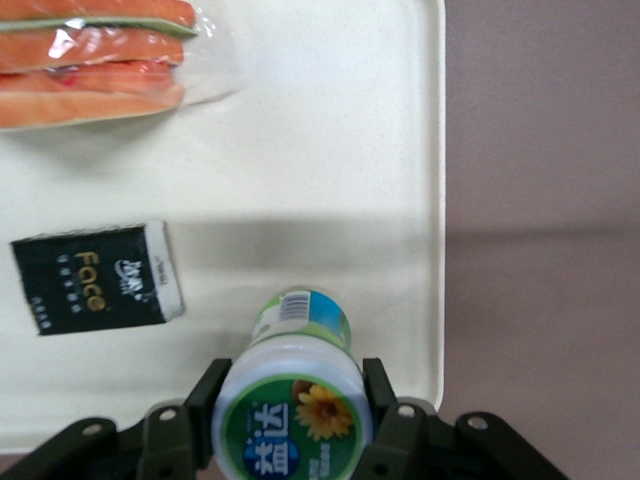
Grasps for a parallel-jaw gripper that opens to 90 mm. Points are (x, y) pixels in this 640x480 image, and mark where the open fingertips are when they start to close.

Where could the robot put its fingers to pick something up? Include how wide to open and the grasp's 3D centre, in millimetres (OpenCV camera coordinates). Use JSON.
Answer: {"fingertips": [[94, 207], [126, 333]], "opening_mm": 75, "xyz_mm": [-122, 18, 218]}

